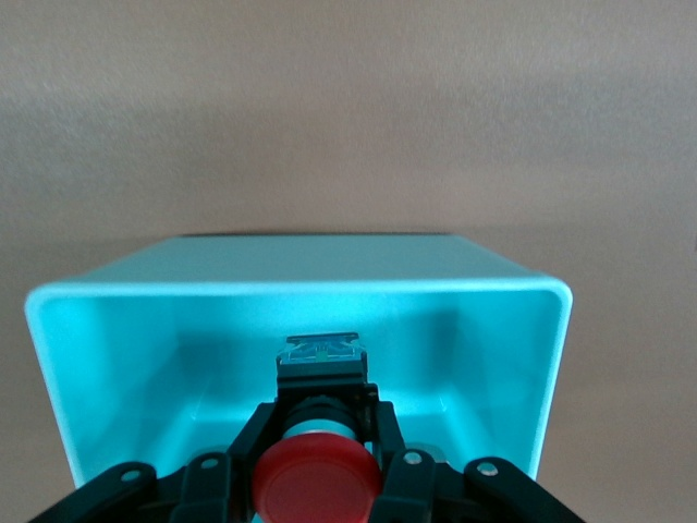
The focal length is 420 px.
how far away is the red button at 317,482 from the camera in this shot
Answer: 11.4 centimeters
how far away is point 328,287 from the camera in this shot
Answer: 11.1 centimeters
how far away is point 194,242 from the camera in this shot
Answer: 16.2 centimeters
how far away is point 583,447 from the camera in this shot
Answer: 22.7 centimeters
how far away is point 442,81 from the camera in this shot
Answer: 16.0 centimeters
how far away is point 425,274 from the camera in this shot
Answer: 12.0 centimeters
